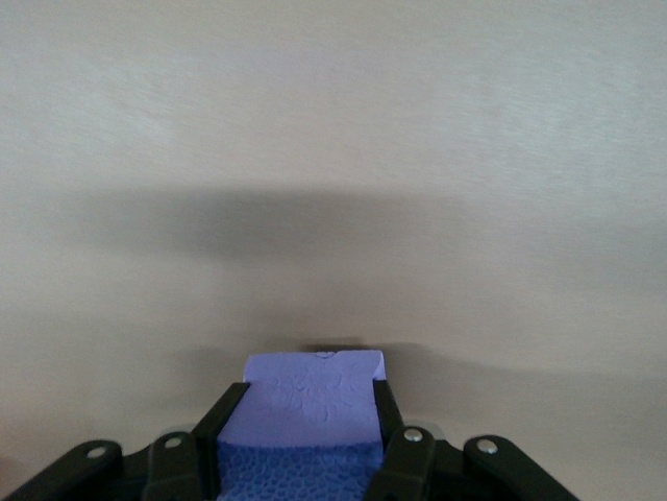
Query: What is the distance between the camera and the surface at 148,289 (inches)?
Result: 8.1
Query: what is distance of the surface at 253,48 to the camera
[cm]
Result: 17.3
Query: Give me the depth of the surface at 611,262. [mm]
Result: 164
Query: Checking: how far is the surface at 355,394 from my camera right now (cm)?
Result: 14.4
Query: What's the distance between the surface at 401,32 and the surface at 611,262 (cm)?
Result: 12.7
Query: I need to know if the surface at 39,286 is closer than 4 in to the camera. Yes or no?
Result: no
